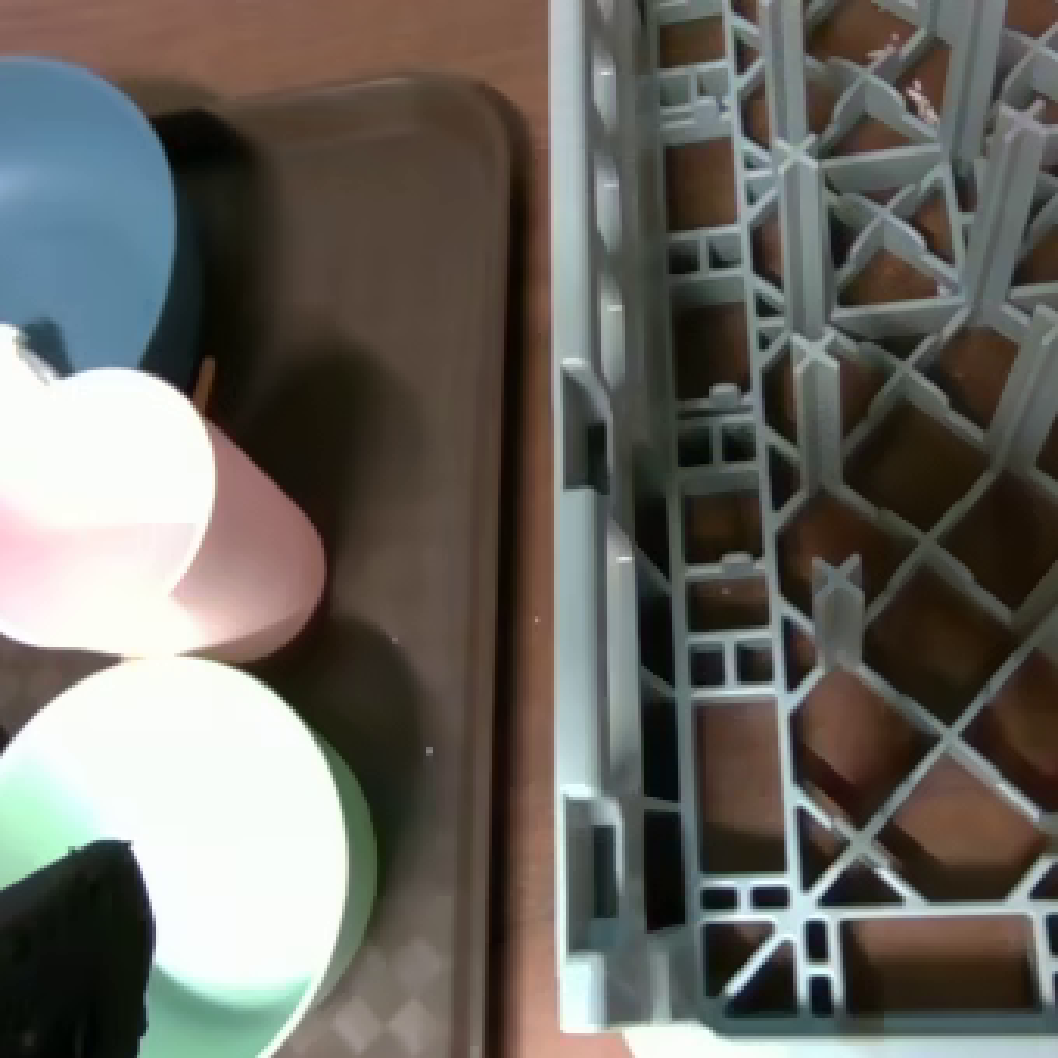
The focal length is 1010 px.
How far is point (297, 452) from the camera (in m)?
0.353
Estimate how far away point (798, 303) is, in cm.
28.7
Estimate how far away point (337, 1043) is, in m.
0.294
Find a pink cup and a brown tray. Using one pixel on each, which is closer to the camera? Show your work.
Pink cup: pixel (141, 555), depth ≈ 29.6 cm
Brown tray: pixel (346, 182), depth ≈ 38.2 cm
Depths: 29.6 < 38.2
Closer to the camera: pink cup
